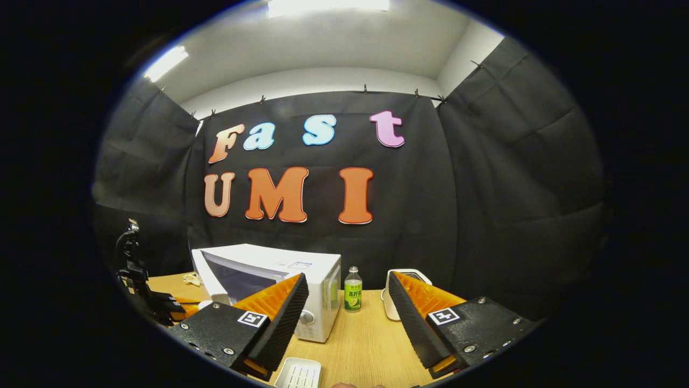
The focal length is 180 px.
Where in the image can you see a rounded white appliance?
[391,307]

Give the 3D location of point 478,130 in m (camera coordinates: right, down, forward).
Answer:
(0.675, -0.385, 0.604)

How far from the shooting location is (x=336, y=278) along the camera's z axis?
457 millimetres

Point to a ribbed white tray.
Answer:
(299,373)

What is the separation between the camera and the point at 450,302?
0.261 feet

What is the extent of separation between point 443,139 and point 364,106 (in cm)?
51.4

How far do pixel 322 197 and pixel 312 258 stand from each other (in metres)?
0.38

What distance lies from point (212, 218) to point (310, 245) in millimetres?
629

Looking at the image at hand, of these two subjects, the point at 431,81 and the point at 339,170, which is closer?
the point at 339,170

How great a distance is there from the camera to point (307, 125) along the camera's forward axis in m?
0.87

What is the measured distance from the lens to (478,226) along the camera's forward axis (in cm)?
61.9

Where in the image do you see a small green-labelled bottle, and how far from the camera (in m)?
[352,289], 0.505 m

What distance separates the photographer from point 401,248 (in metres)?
0.75

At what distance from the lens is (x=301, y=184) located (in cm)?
81.2

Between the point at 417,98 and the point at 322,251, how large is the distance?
1.20 meters

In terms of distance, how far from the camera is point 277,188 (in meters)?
0.81

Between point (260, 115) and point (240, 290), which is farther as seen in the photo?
point (260, 115)

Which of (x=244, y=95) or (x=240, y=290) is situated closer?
(x=240, y=290)

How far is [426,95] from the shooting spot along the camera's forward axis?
0.91 meters

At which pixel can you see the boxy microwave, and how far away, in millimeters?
[287,260], 430 millimeters

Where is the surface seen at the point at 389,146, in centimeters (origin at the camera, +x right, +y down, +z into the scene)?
(22.6, -29.6, 82.8)
